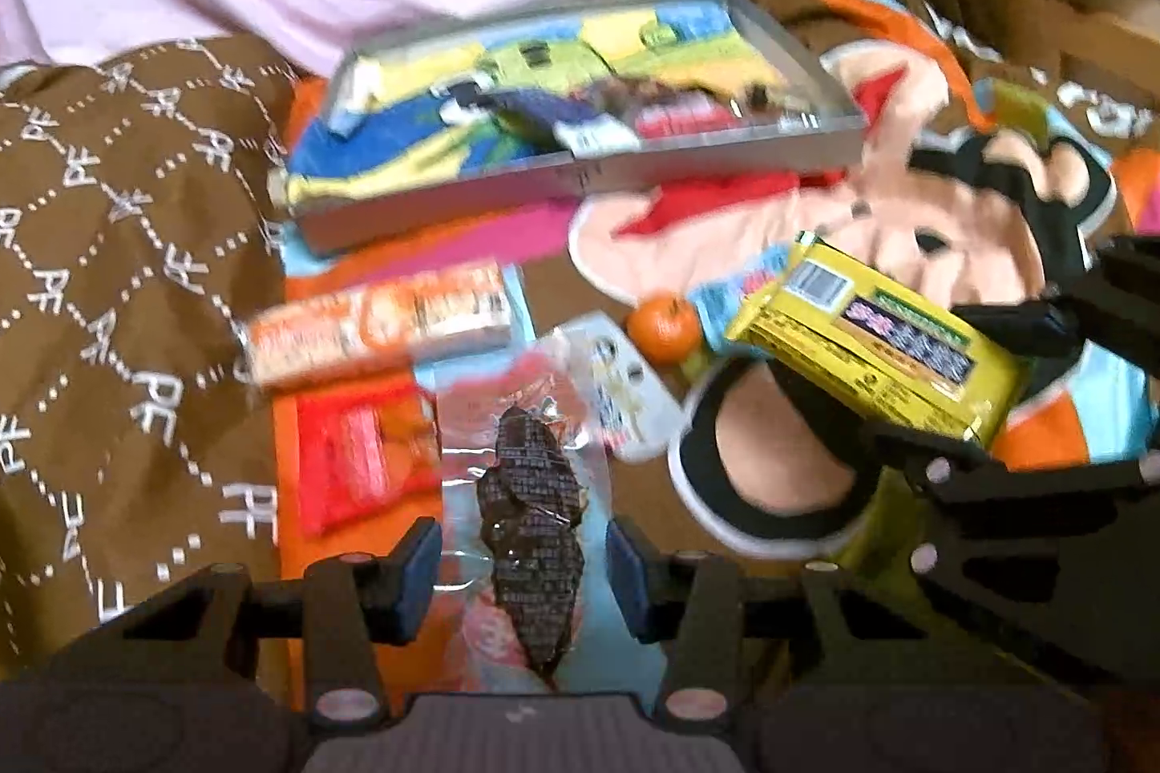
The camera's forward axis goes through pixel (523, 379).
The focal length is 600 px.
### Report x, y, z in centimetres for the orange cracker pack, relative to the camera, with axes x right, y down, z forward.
(-4.1, -3.2, 26.1)

